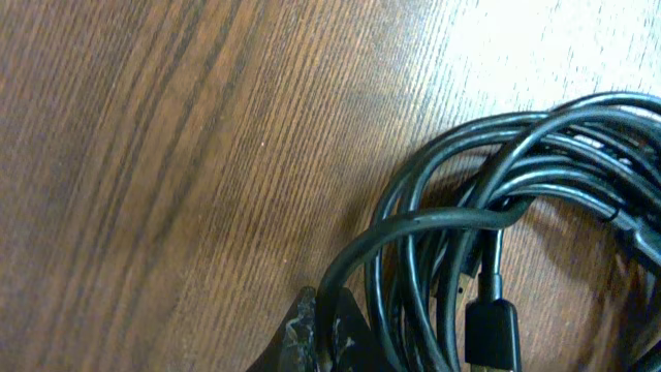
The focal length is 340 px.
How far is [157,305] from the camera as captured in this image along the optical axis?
0.118 meters

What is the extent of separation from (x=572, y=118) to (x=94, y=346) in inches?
7.10

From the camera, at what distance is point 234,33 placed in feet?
0.410

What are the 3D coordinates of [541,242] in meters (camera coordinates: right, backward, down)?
(0.083, -0.131, 0.022)

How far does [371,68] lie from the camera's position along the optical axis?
12.9 centimetres

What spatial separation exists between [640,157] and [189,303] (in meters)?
0.170

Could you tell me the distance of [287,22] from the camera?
127 millimetres

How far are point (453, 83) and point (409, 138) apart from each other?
29 millimetres

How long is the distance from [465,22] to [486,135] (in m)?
0.050

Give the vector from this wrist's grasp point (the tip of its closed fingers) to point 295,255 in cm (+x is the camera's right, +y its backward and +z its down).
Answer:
(-1.2, -2.8, -0.8)

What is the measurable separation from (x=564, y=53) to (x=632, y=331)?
11.5 cm

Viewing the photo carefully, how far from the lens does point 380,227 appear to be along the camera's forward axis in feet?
0.303

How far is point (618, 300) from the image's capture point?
13.3cm

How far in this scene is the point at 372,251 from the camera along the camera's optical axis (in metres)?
0.092

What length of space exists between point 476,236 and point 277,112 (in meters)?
0.084

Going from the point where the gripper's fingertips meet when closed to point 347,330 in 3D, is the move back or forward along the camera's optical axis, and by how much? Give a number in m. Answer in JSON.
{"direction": "back", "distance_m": 0.027}

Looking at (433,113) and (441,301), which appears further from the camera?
(433,113)

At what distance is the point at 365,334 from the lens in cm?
6.8

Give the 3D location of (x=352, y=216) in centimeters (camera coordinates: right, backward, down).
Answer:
(0.8, -12.5, 1.1)

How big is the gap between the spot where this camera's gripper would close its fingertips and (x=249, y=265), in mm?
39

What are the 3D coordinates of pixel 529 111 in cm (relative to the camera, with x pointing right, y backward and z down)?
(7.3, -12.3, -2.8)

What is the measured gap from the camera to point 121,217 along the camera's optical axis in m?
0.119

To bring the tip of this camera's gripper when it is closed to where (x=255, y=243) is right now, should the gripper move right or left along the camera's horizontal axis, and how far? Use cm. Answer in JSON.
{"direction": "left", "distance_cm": 2.7}
